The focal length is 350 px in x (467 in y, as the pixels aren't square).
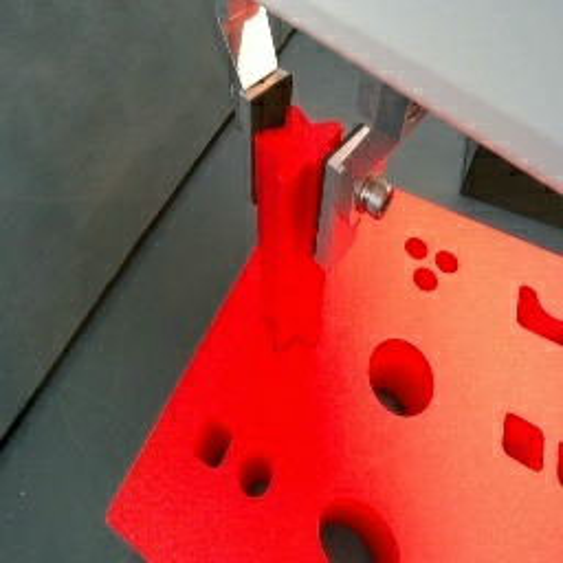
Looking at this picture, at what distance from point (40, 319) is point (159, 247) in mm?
98

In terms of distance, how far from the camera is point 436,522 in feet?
0.509

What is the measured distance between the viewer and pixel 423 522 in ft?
0.509

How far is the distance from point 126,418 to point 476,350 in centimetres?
22.2

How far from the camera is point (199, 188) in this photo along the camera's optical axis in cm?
33.6

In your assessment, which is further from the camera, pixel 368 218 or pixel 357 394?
pixel 368 218

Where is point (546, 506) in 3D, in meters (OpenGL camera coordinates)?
(0.125, -0.077, -0.157)

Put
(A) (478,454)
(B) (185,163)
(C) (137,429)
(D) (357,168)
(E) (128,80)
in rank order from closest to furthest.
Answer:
(D) (357,168) < (A) (478,454) < (C) (137,429) < (E) (128,80) < (B) (185,163)

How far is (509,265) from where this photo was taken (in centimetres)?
22.1

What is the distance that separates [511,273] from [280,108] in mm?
179

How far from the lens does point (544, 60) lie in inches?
2.37

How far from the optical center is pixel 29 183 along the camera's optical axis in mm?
247

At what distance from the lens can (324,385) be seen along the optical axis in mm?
187

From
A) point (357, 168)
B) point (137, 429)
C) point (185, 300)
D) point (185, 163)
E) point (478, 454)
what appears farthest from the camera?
point (185, 163)

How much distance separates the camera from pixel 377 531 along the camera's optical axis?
16.7cm

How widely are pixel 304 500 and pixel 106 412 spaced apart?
149mm

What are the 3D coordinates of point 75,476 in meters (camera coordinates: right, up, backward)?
(-0.126, -0.091, -0.216)

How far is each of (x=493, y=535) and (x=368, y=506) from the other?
5.5cm

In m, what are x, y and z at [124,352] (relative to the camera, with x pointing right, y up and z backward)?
(-0.112, -0.039, -0.255)

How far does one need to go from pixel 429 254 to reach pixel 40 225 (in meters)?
0.275

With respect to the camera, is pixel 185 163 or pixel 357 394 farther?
pixel 185 163

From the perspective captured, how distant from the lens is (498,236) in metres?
0.233

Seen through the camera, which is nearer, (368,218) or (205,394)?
(205,394)
